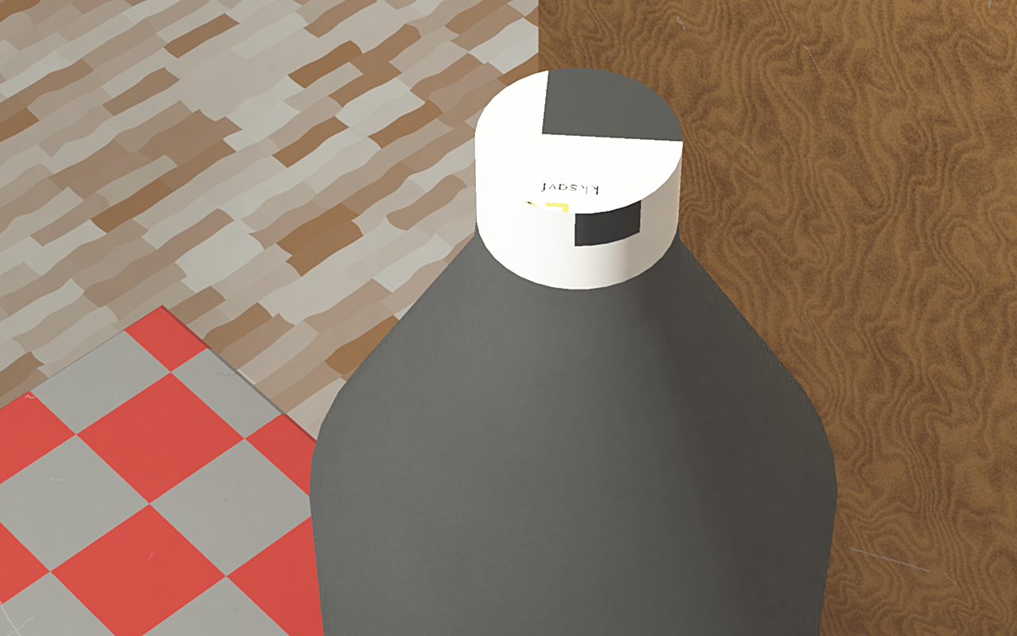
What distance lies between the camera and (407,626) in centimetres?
41.8

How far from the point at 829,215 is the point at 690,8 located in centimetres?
7.4

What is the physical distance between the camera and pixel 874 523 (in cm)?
86.4

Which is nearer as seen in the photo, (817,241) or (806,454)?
(806,454)

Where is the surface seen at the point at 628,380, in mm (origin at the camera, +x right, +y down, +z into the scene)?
(18, 9, 395)

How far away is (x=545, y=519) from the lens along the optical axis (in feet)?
1.319

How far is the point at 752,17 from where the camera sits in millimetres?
767

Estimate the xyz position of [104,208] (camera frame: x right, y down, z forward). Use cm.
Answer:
(-31.3, -8.5, 205.3)

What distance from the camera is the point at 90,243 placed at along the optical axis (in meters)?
2.028

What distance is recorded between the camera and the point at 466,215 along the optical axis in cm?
204.5

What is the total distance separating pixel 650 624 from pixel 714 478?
25mm

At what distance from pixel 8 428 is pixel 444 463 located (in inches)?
14.49

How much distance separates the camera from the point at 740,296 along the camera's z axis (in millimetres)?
852

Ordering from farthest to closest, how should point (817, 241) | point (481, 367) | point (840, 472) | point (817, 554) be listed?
point (840, 472) → point (817, 241) → point (817, 554) → point (481, 367)

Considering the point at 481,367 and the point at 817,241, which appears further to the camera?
the point at 817,241

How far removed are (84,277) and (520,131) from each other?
1.653 meters

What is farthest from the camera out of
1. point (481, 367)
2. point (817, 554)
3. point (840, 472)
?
point (840, 472)

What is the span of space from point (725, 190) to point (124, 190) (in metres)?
1.294

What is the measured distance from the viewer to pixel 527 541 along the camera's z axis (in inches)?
15.90

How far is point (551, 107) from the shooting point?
38.7 centimetres

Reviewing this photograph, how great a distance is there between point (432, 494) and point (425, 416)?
12 millimetres

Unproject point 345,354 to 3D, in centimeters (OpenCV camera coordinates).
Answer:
(-12.0, 2.7, 195.1)

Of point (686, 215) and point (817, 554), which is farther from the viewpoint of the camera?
point (686, 215)
